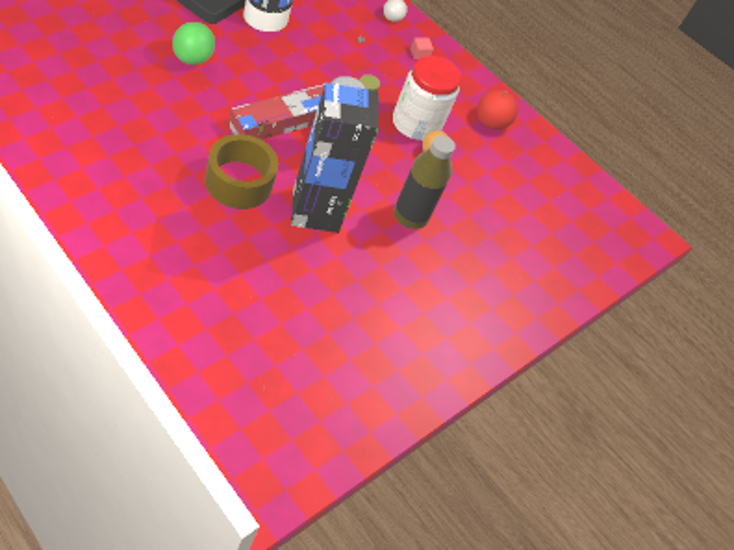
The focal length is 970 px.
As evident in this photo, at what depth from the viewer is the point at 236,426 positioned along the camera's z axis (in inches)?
45.68

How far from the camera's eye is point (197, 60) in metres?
1.451

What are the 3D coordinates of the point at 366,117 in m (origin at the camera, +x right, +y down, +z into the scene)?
(-0.001, -0.194, 1.198)

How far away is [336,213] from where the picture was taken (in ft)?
4.360

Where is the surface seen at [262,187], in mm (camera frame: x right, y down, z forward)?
(-143, -119, 1323)

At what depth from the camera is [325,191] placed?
1.291 meters

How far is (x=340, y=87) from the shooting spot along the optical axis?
1.217m

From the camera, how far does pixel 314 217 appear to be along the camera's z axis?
4.382 ft

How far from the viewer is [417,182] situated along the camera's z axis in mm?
1331

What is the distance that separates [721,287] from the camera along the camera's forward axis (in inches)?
101.16

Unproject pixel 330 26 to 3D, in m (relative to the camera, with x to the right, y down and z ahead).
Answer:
(-0.059, -0.418, 1.613)

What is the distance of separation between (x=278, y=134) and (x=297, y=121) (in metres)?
0.034

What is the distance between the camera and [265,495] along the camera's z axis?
1124 millimetres
